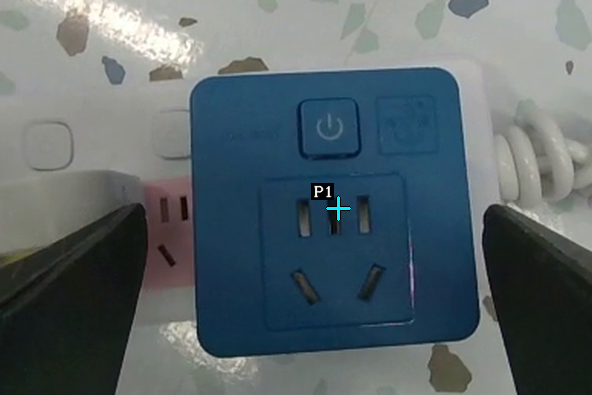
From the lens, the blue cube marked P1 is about 129 mm away.
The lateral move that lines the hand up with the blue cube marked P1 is 6 mm to the right.
